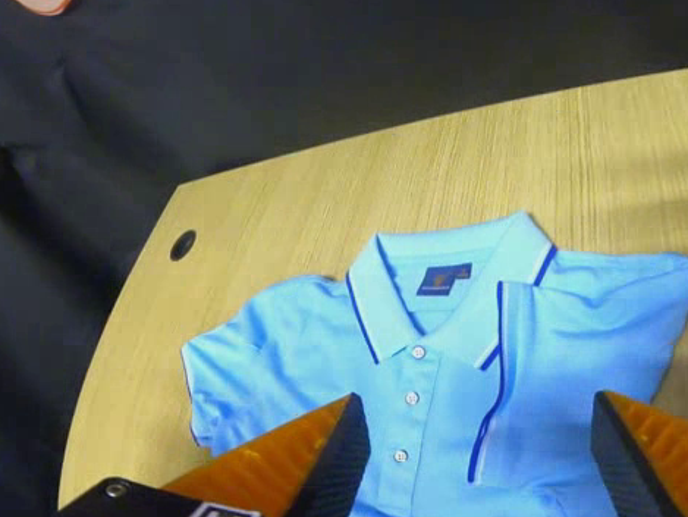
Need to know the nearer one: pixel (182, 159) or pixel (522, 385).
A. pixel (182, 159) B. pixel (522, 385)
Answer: B
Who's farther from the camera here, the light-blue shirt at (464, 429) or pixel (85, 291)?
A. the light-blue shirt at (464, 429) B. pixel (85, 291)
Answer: B
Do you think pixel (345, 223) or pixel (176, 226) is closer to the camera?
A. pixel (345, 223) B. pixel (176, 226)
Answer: A
